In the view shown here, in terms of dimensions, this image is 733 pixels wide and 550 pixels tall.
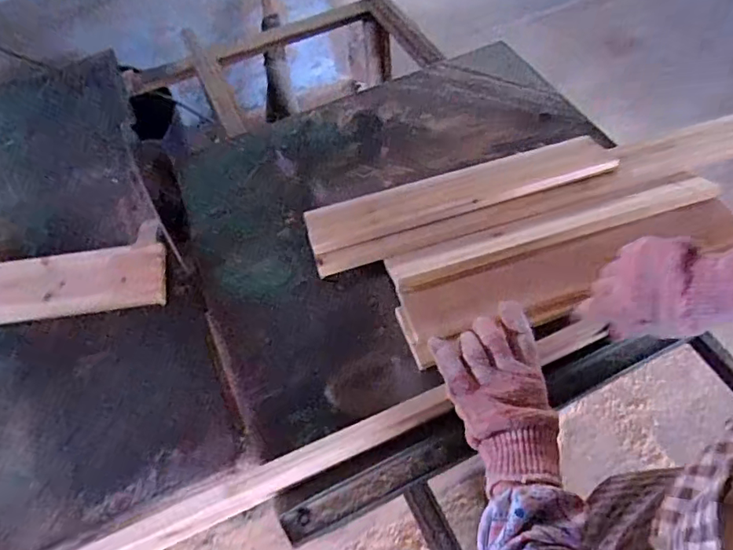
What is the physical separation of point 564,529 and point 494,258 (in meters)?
0.318

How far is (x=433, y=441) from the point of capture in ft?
1.780

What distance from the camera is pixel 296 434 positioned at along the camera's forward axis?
564 mm

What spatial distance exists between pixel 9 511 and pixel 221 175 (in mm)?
482

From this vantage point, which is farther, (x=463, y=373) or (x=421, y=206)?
(x=421, y=206)

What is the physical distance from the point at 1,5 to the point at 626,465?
79.45 inches

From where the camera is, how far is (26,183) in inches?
31.19

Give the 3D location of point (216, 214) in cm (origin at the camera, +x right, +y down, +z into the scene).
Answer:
(-21.3, -8.6, 75.6)

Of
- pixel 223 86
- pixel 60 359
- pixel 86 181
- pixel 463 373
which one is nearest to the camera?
pixel 463 373

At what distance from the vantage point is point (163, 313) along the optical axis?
67.5 centimetres

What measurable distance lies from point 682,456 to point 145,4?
1.900 meters

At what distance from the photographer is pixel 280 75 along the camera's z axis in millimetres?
1618

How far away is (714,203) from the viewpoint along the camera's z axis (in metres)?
0.630

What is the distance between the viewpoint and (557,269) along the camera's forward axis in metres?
0.611

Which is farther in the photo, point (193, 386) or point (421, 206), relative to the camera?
point (421, 206)

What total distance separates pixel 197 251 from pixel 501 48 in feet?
1.971

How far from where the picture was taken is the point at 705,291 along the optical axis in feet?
1.451

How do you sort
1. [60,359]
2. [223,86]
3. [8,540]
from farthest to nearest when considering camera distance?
[223,86]
[60,359]
[8,540]

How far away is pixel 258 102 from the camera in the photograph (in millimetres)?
1886

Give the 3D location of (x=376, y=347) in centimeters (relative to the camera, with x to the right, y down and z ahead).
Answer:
(1.2, 8.5, 61.9)

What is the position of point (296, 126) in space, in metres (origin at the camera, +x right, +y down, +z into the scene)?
(-0.110, -0.233, 0.831)

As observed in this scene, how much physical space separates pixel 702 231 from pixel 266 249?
545 mm

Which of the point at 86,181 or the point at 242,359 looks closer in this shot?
the point at 242,359
